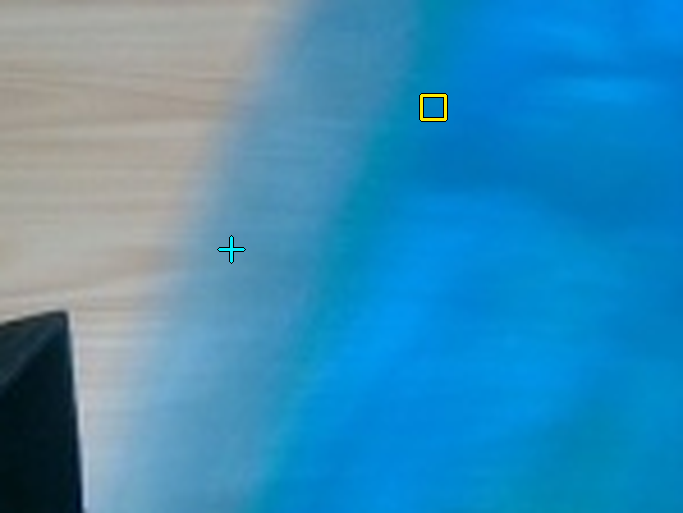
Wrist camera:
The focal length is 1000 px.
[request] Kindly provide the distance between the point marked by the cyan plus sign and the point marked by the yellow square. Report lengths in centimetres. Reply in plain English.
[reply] Looks like 6.3 centimetres.
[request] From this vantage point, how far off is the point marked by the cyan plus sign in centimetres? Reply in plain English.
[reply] Depth: 25.3 centimetres.
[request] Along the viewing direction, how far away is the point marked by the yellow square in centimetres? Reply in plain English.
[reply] Maybe 25.6 centimetres.
